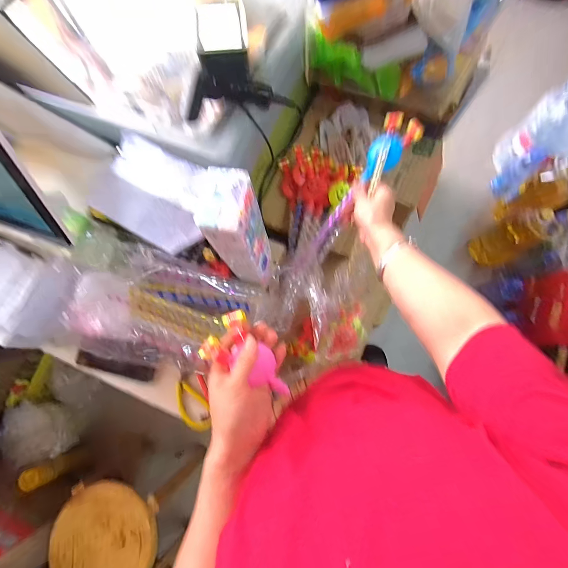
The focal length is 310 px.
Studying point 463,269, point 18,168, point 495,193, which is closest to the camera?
point 18,168

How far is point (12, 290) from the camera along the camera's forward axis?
0.54m

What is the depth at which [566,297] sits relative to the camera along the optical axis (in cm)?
98.2

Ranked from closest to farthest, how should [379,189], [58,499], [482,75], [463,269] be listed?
[379,189], [482,75], [58,499], [463,269]

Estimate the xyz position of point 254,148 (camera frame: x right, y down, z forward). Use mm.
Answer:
(-53, -243, 563)

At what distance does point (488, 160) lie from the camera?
151.8 centimetres

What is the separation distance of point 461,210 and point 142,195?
5.531ft

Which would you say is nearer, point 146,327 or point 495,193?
point 146,327

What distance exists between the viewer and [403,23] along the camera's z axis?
546mm

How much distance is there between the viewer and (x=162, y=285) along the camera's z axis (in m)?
0.55

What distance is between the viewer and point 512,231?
1.18m

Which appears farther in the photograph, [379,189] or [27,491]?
[27,491]

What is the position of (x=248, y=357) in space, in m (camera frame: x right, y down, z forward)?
(-0.041, 0.086, 0.366)

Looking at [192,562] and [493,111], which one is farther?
[493,111]

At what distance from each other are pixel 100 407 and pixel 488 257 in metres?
1.67

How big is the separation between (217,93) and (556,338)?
3.903ft

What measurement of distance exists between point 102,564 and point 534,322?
1.48 metres

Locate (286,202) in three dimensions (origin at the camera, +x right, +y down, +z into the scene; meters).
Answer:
(0.006, -0.189, 0.733)

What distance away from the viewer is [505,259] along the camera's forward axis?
126.0 cm

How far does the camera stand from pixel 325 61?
2.147 ft

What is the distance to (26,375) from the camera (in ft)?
3.78

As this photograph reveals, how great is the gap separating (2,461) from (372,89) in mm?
1624

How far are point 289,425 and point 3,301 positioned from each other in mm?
527
